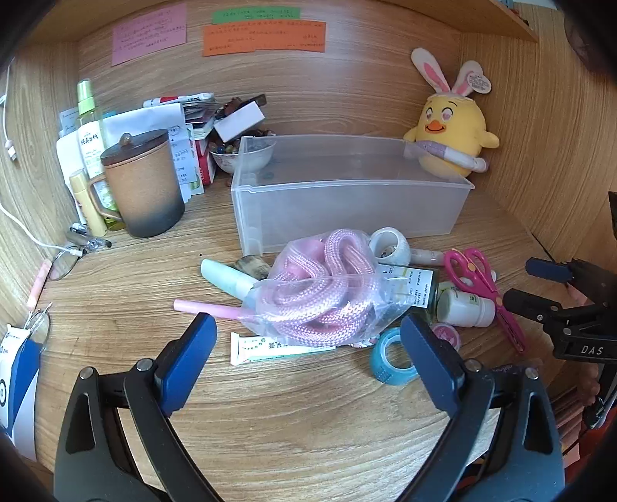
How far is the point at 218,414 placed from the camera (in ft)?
0.384

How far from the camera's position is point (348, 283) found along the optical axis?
0.433 ft

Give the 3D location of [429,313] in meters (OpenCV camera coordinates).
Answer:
(0.083, 0.044, 0.143)

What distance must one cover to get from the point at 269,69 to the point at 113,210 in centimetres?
32.8

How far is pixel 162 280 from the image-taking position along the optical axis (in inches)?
7.79

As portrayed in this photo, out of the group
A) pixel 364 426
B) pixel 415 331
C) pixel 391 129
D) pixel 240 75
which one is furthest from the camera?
pixel 391 129

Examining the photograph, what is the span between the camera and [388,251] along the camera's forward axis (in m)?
0.206

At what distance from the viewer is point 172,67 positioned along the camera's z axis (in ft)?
0.848

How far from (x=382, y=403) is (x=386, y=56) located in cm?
52.0

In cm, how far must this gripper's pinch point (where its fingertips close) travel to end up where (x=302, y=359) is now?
4.6

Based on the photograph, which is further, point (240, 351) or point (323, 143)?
point (323, 143)

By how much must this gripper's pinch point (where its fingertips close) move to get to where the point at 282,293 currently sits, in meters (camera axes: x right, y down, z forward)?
(-0.015, -0.009, 0.006)

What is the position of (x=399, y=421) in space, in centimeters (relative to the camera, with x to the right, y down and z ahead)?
(5.9, 11.0, 11.5)

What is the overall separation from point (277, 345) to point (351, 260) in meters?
0.077

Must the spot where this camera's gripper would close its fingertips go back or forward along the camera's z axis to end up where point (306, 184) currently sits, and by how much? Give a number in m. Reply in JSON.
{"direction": "forward", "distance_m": 0.051}

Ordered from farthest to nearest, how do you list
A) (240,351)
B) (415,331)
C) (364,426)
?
(240,351) → (364,426) → (415,331)

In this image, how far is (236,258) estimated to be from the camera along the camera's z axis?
226 millimetres

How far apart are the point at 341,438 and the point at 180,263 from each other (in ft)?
0.690

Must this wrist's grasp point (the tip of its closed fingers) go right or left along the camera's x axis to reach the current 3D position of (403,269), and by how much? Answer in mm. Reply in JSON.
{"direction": "right", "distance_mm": 67}

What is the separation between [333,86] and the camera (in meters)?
0.355

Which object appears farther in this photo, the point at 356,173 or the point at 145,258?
the point at 356,173

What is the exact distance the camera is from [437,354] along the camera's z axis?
0.071 metres

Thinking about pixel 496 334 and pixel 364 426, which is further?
pixel 496 334

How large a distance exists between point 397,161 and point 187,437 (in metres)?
0.425

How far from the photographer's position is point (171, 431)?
0.039 m

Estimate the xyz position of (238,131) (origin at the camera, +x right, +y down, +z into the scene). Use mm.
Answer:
(-102, -173, 307)

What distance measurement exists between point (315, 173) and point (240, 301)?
229 mm
